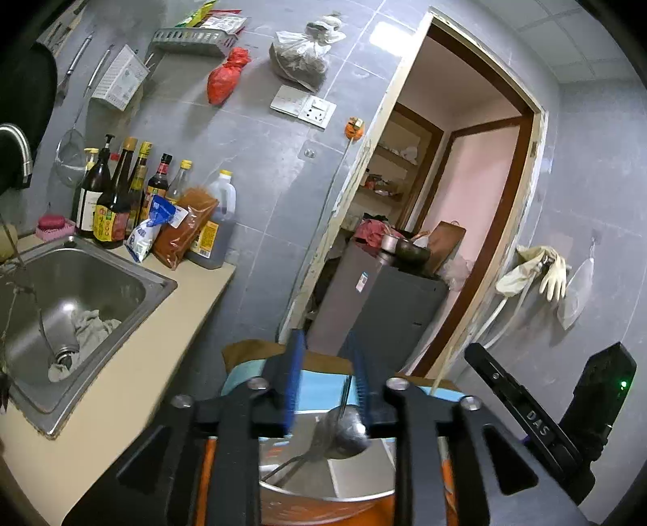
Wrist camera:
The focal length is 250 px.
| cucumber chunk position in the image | Not in view |
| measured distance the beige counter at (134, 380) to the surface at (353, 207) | 1998 mm |
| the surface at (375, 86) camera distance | 587 mm |
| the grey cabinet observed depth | 1234 mm |
